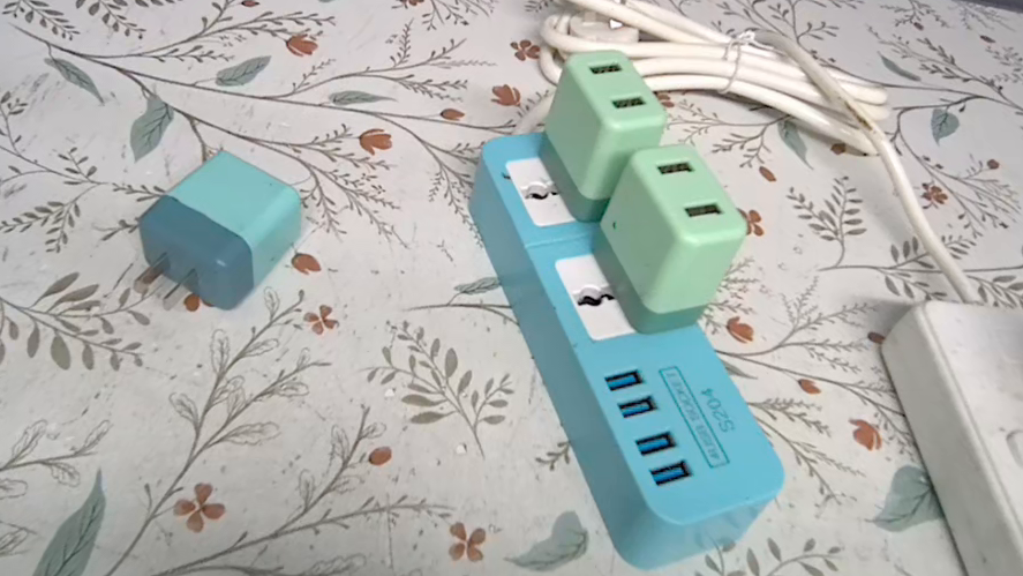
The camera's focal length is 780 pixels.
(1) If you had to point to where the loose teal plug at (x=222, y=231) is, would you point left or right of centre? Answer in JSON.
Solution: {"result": "left"}
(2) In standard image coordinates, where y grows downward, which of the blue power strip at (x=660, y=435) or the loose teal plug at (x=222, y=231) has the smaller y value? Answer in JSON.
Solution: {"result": "the loose teal plug"}
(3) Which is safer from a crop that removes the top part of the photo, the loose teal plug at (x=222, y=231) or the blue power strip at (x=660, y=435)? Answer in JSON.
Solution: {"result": "the blue power strip"}
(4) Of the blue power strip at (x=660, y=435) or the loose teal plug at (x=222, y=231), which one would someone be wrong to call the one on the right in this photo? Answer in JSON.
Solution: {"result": "the loose teal plug"}
